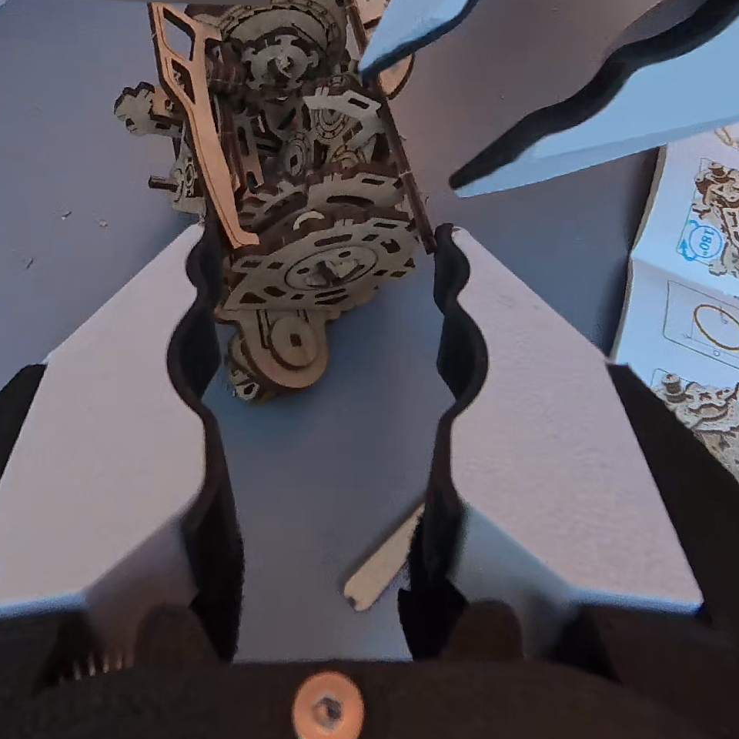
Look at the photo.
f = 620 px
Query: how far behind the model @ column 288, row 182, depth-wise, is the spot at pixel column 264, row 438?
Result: The spot at pixel column 264, row 438 sits deeper in the scene than the model @ column 288, row 182, by 5.4 cm.
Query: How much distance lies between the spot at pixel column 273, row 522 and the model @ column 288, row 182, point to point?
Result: Measured point to point, the spot at pixel column 273, row 522 and the model @ column 288, row 182 are 9.9 cm apart.
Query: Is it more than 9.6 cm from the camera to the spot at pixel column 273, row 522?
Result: Yes
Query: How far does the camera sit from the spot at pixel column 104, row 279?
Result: The camera sees the spot at pixel column 104, row 279 at a depth of 19.6 cm.
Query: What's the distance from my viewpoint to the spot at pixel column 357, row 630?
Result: The spot at pixel column 357, row 630 is at a depth of 18.3 cm.
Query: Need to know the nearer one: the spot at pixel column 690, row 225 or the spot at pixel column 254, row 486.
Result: Checking the spot at pixel column 690, row 225 against the spot at pixel column 254, row 486, the one with less depth is the spot at pixel column 254, row 486.
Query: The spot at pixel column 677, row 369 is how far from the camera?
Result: The camera sees the spot at pixel column 677, row 369 at a depth of 21.0 cm.
